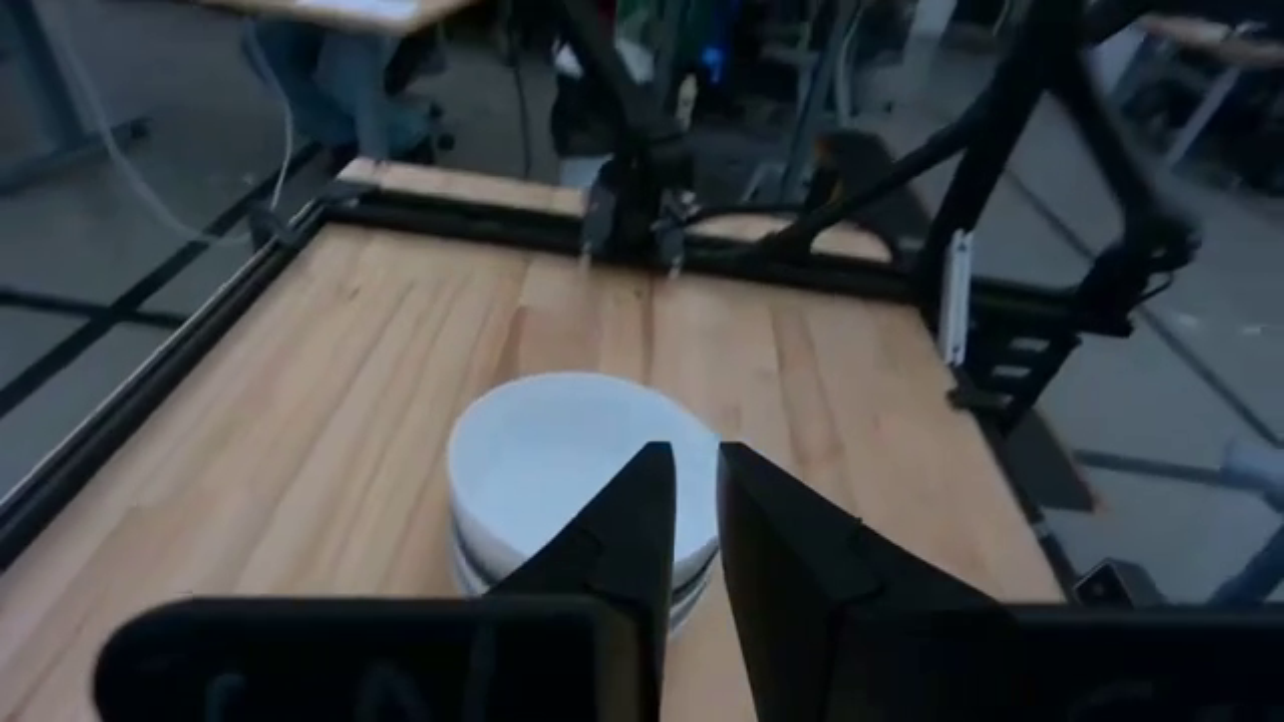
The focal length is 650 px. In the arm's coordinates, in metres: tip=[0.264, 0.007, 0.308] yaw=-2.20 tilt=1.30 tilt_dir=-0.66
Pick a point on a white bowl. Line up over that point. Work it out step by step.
White bowl: at (691, 482)
Spot straight below the gripper: below the picture
Error right in the picture ≈ 0.037 m
Error up in the picture ≈ 0.180 m
Picture right, in the arm's axes = (cos(yaw), sin(yaw)) = (cos(-2.20), sin(-2.20)) = (-0.589, -0.808)
Picture up, in the arm's axes = (-sin(yaw), cos(yaw)) = (0.808, -0.589)
Move = error right · picture right + error up · picture up = 0.037 · (-0.589, -0.808) + 0.180 · (0.808, -0.589) = (0.124, -0.136) m
Target = tip + move = (0.264, 0.007) + (0.124, -0.136) = (0.388, -0.129) m
Length of the move = √(0.124² + (-0.136)²) = 0.184 m
Lined up already (within 0.02 m)? 0.184 ≥ 0.02, so no
